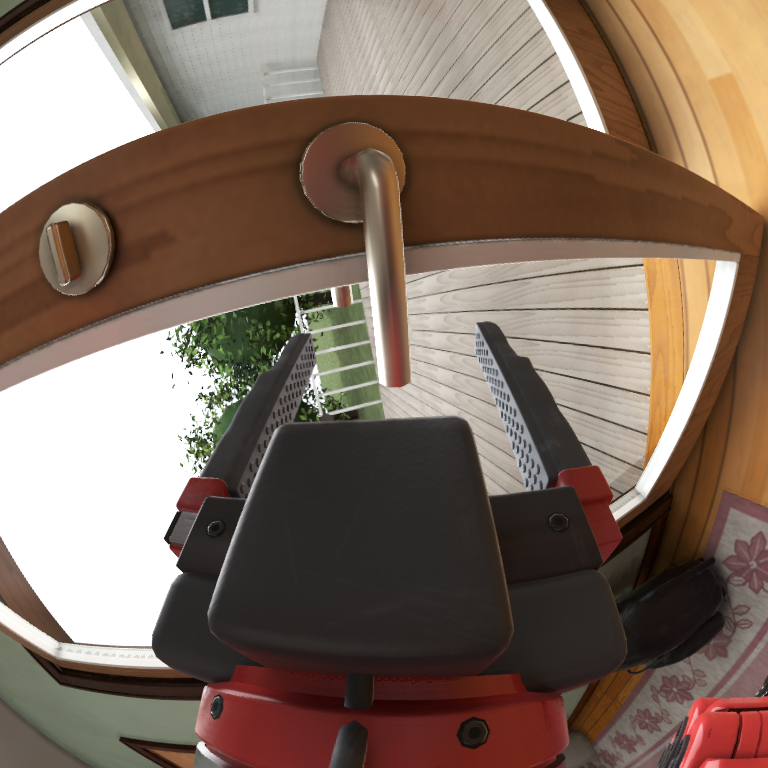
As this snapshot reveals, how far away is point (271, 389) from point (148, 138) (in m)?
0.16

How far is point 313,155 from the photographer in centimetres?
14.9

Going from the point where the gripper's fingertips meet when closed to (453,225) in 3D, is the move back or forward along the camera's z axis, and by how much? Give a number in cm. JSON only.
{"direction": "forward", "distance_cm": 3.4}

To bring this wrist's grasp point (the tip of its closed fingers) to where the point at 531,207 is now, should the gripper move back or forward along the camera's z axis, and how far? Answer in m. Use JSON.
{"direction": "forward", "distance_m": 0.042}

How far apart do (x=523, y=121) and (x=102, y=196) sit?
272 mm

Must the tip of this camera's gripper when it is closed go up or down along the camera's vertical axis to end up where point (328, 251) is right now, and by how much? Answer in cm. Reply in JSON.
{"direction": "up", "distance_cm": 5.7}

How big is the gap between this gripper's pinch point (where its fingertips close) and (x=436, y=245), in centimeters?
8.2

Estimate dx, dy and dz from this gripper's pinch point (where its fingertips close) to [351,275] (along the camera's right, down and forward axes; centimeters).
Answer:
(-2.4, -4.4, 2.8)

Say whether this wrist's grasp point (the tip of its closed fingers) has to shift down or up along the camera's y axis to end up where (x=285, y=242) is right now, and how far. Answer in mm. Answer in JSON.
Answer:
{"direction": "up", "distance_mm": 60}

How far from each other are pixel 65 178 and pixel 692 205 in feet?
1.96

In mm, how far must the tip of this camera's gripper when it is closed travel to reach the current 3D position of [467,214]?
108

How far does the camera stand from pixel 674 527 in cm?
78.5

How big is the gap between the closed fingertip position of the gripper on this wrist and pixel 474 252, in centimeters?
9.8

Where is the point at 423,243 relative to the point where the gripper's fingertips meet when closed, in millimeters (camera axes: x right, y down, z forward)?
(20, -68, 35)

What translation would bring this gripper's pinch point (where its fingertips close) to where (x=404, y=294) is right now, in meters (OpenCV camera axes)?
(0.005, -0.021, -0.013)

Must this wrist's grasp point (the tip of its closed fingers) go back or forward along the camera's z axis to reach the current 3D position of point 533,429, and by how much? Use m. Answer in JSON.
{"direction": "back", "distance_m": 0.075}

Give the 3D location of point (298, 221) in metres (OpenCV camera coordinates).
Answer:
(-0.048, -0.092, 0.173)

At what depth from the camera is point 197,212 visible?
0.15 metres

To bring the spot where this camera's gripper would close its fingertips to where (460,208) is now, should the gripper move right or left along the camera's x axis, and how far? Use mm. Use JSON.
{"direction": "right", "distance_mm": 45}

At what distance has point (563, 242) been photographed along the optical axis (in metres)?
0.23
